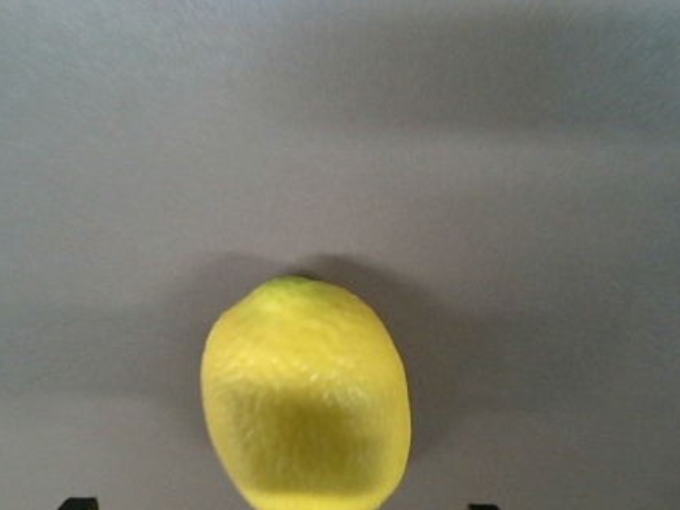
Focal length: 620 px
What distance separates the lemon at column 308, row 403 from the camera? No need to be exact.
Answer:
It's roughly 158 mm from the lens.
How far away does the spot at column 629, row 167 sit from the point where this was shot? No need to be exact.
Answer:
Somewhere near 193 mm.
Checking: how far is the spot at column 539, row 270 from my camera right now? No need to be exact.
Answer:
204 mm or so.
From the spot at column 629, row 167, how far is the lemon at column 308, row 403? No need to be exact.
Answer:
Roughly 121 mm.
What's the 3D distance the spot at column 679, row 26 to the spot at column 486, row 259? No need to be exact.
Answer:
84 mm or so.
